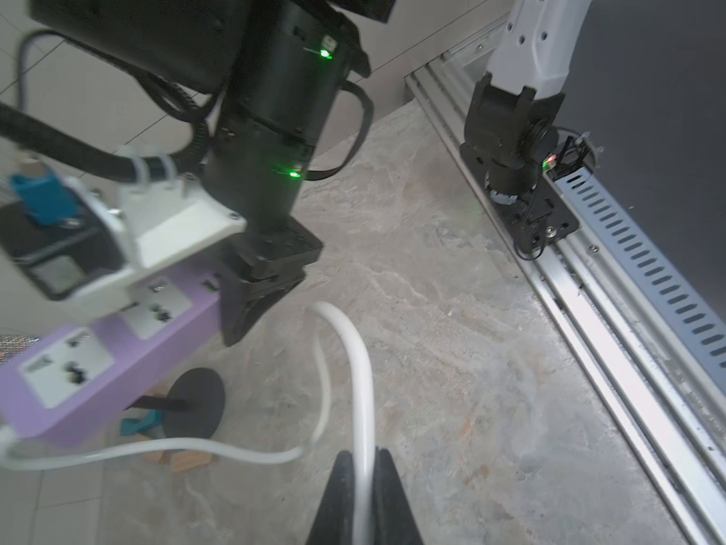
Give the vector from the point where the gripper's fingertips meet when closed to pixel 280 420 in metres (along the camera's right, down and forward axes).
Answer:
(-0.116, 0.140, 0.328)

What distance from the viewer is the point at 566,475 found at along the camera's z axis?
0.30 m

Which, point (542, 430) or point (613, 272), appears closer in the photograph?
point (542, 430)

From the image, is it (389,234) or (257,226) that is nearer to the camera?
(257,226)

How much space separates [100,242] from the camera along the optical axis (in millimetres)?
129

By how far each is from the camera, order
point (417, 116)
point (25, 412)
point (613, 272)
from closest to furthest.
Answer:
point (25, 412)
point (613, 272)
point (417, 116)

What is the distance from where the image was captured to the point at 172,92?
0.16 m

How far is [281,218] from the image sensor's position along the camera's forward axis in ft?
0.66

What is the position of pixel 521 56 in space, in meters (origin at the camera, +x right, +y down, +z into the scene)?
(0.148, -0.188, 0.292)

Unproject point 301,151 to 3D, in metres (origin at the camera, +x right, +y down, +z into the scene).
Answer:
(-0.036, -0.066, 0.183)

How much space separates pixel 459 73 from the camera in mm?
576

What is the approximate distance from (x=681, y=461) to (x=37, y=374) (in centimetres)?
49.8

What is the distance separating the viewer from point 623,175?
1.313ft

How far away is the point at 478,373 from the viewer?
363 mm

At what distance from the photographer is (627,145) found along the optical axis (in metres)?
0.41

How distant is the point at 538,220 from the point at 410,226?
176mm

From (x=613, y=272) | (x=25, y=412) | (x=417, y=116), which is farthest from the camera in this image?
(x=417, y=116)

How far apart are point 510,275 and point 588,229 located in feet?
0.35

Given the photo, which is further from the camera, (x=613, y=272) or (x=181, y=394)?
(x=181, y=394)

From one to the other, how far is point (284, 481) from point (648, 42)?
0.79m

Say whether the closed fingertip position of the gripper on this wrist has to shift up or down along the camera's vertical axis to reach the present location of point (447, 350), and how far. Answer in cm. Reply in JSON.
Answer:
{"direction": "down", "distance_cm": 4.1}

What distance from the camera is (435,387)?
37.3cm

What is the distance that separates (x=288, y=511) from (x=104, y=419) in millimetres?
281

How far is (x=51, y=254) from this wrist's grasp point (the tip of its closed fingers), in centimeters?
13.6

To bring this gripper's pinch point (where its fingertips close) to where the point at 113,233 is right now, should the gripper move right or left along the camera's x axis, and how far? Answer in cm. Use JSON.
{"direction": "left", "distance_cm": 10.7}

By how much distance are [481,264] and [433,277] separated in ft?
0.22

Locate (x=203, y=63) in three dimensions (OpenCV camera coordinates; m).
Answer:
(-0.070, -0.086, 0.138)
